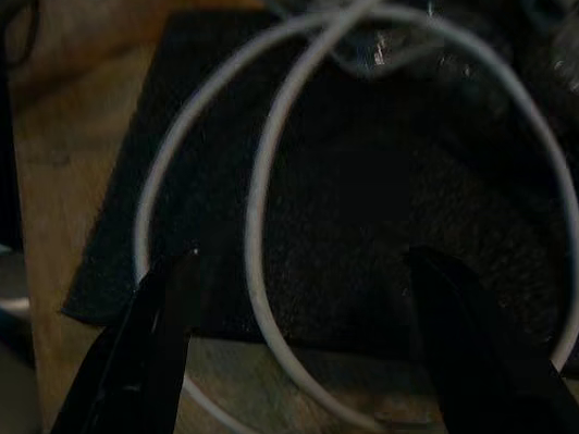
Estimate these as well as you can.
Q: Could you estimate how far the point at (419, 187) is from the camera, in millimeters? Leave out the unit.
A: 169
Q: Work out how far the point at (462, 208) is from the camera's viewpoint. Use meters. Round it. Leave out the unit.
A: 0.16
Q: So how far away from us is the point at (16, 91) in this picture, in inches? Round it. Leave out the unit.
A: 12
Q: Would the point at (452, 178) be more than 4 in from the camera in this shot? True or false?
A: true
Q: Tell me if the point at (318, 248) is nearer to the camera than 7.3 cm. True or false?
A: false
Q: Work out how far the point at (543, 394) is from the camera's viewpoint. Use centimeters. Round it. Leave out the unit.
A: 7
